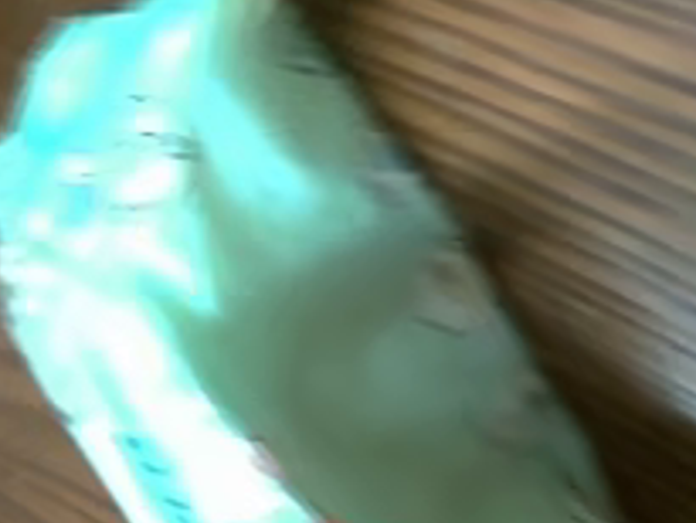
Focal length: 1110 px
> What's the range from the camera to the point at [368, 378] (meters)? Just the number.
0.129
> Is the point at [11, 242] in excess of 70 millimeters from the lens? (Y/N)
Y
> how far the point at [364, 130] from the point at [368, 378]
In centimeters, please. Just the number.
3.2
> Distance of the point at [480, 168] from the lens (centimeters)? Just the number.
14.6
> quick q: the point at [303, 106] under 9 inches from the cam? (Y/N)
Y
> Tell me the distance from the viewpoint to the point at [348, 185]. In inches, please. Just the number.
5.2
